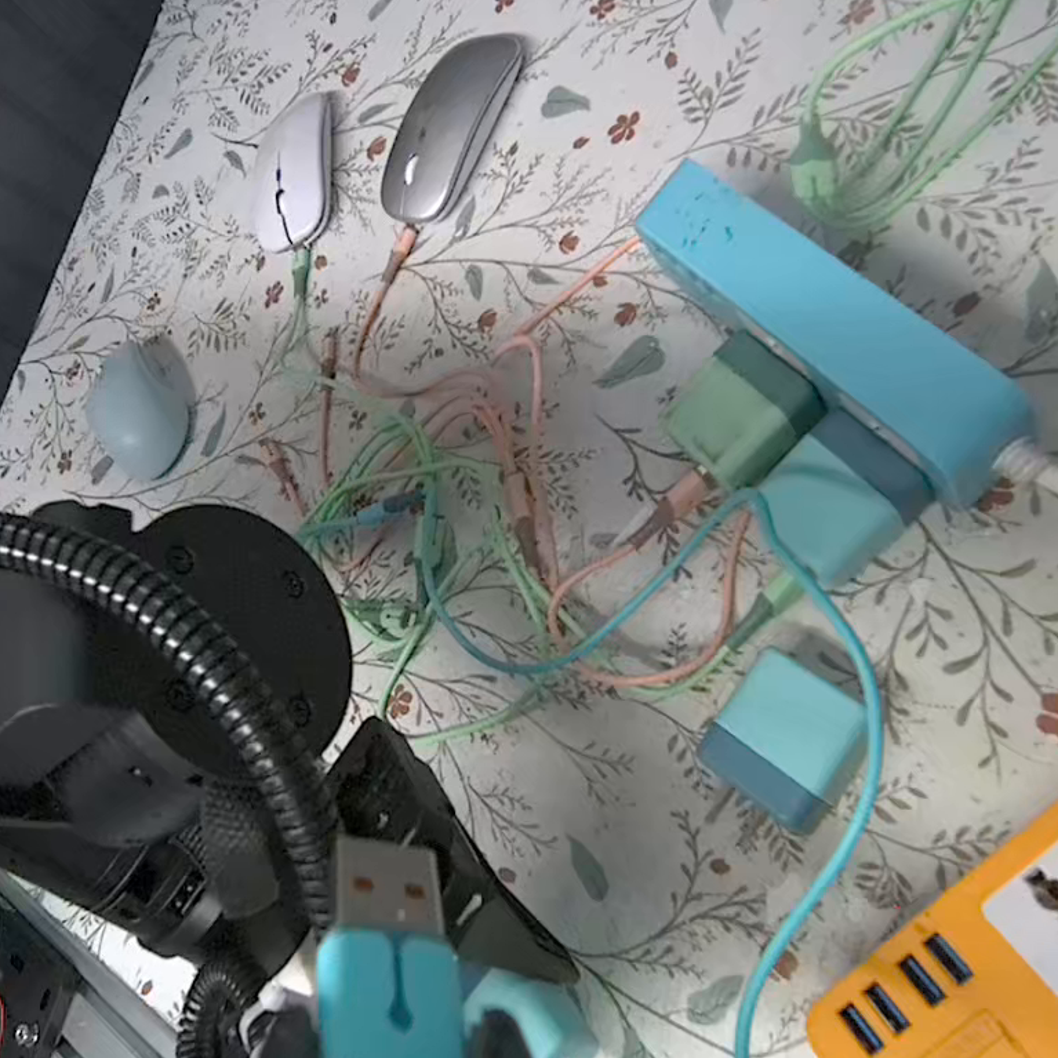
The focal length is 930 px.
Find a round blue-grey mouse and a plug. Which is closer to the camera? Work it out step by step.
Round blue-grey mouse: pixel (138, 406), depth: about 59.3 cm
Plug: pixel (389, 977), depth: about 10.5 cm
Comparison: 10.5 < 59.3
Closer: plug
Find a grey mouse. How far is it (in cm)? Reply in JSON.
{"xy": [454, 109], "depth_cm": 50.7}
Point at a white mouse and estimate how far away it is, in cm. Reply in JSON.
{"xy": [298, 166], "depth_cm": 58.1}
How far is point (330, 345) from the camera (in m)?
0.543
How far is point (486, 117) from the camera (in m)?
0.502
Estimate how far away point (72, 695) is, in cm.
15.2
